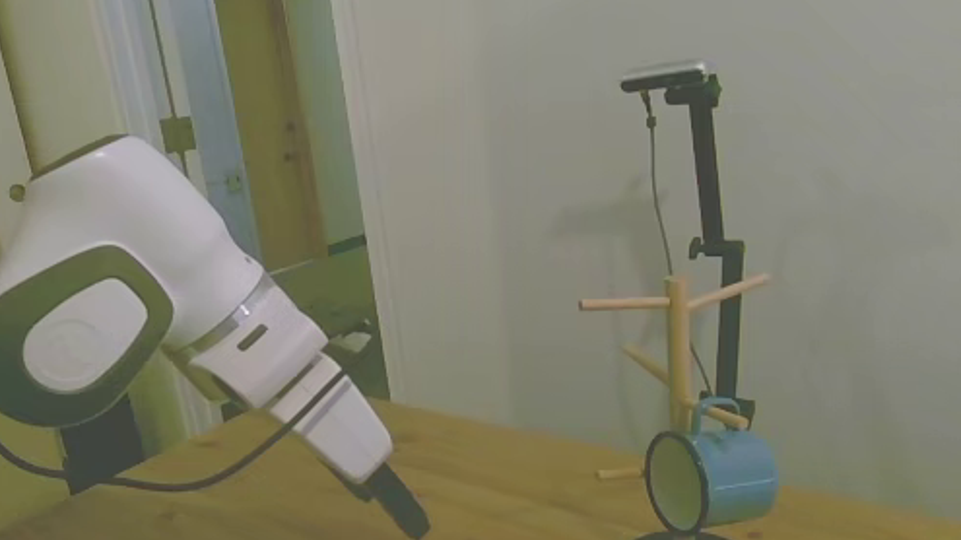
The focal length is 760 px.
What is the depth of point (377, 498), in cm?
54.3
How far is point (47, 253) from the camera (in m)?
0.43
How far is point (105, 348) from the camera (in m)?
0.43
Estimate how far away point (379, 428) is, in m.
0.49
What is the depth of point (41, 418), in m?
0.43
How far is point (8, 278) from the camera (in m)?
0.42
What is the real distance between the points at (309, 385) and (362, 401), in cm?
3.5
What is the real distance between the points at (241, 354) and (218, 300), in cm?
3.9
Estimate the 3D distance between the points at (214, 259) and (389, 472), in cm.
19.3
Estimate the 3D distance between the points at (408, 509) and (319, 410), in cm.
13.9
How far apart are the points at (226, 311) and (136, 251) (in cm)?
6.7
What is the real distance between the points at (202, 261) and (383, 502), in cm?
21.3
